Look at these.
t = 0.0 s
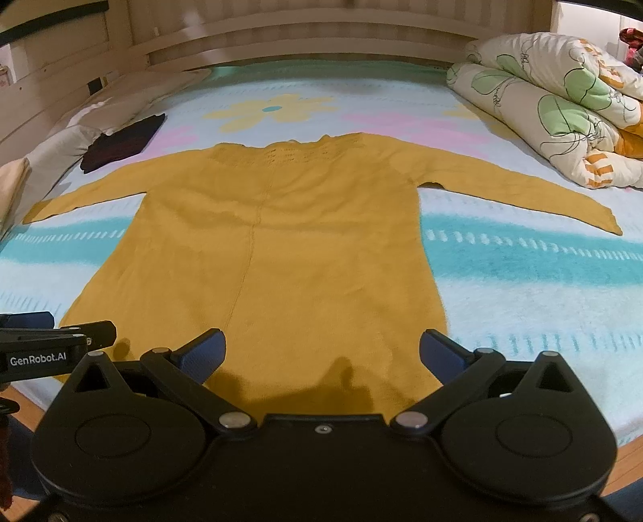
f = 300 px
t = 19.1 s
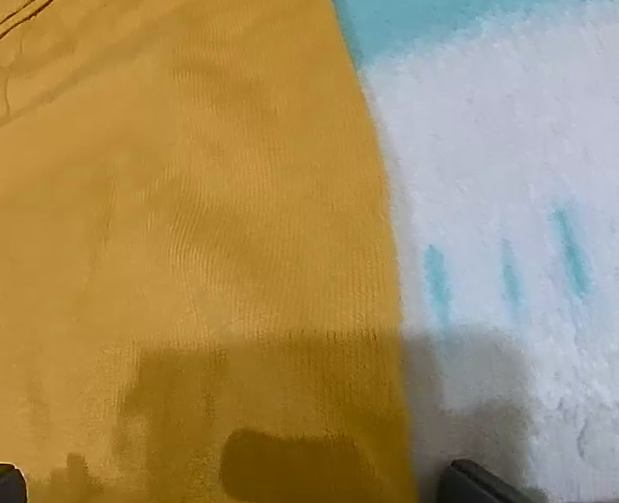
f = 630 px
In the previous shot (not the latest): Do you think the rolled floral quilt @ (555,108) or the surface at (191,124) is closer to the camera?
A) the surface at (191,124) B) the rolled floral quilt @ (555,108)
B
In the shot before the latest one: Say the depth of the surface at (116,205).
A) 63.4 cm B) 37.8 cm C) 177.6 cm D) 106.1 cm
B
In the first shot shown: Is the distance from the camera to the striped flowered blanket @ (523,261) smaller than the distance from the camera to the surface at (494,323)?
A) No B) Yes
A
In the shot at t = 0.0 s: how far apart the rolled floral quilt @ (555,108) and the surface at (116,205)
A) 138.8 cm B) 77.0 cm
B
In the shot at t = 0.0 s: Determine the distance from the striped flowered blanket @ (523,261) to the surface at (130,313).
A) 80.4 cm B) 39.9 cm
B
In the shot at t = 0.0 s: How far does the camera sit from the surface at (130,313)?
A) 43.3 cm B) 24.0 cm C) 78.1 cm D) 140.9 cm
B
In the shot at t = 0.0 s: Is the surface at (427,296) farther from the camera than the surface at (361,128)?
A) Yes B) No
B
